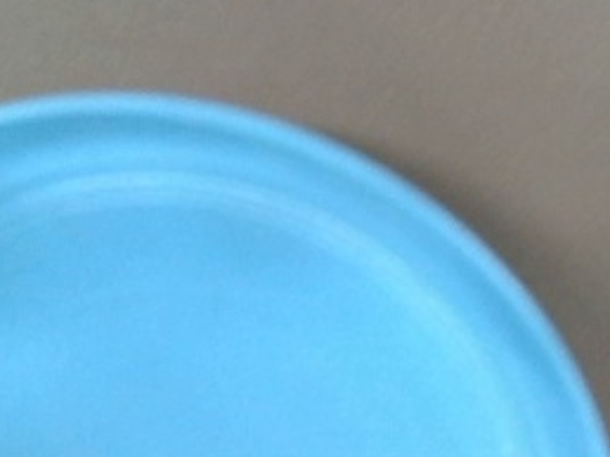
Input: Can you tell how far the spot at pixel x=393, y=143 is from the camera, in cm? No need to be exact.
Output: 20 cm
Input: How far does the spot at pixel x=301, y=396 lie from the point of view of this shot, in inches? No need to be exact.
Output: 8 in
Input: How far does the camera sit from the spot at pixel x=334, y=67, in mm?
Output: 200 mm
